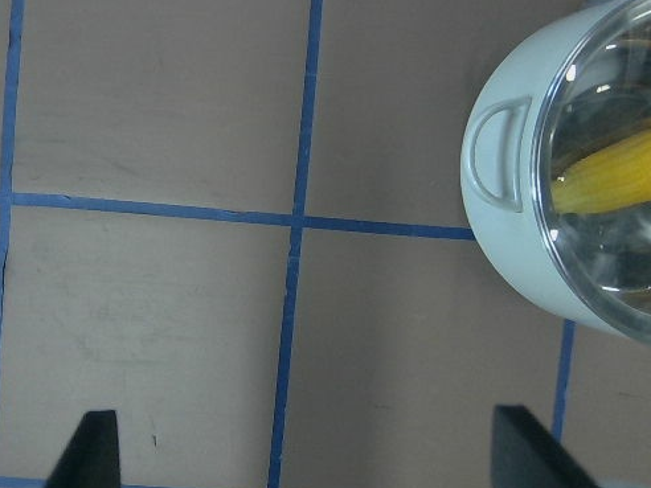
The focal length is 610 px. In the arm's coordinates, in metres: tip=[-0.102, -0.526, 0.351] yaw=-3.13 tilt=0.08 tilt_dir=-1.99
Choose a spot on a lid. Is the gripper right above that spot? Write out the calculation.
Lid: pixel (602, 132)
Going straight down, the gripper lands at: (254, 256)
Error right in the image ≈ 0.268 m
Error up in the image ≈ 0.097 m
Image right, in the arm's axes = (cos(yaw), sin(yaw)) = (cos(-3.13), sin(-3.13)) = (-1.000, -0.012)
Image up, in the arm's axes = (-sin(yaw), cos(yaw)) = (0.012, -1.000)
Move = error right × image right + error up × image up = 0.268 × (-1.000, -0.012) + 0.097 × (0.012, -1.000) = (-0.267, -0.100) m
Target = tip + move = (-0.102, -0.526) + (-0.267, -0.100) = (-0.369, -0.626) m
Distance to move = √((-0.267)² + (-0.100)²) = 0.285 m
Lined up (within 0.02 m)? 0.285 ≥ 0.02, so no
